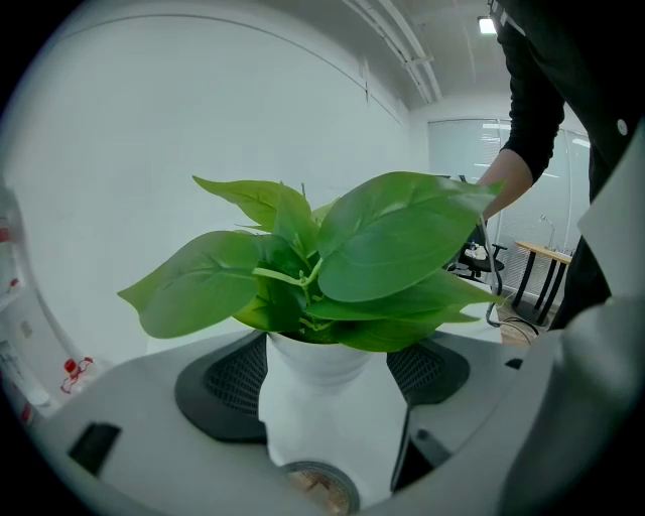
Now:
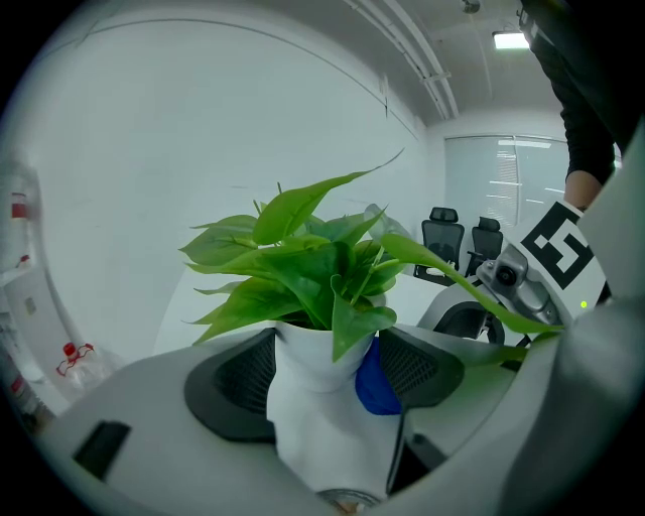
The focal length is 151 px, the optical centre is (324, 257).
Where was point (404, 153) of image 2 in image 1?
[387, 137]
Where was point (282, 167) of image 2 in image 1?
[261, 158]
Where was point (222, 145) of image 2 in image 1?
[199, 140]
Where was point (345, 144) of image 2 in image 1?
[324, 130]
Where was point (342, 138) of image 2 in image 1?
[321, 124]
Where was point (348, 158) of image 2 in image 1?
[328, 145]
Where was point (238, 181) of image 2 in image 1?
[217, 175]
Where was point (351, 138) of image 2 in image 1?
[331, 124]
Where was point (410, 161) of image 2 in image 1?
[393, 145]
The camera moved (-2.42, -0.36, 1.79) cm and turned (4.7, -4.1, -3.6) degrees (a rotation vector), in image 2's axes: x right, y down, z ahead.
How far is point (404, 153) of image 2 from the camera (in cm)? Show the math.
Same point in image 1: (387, 137)
Lens distortion: too large to triangulate
Estimated depth: about 145.9 cm
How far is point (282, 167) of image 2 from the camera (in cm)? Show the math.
Same point in image 1: (261, 158)
Lens distortion: too large to triangulate
Estimated depth: about 70.3 cm
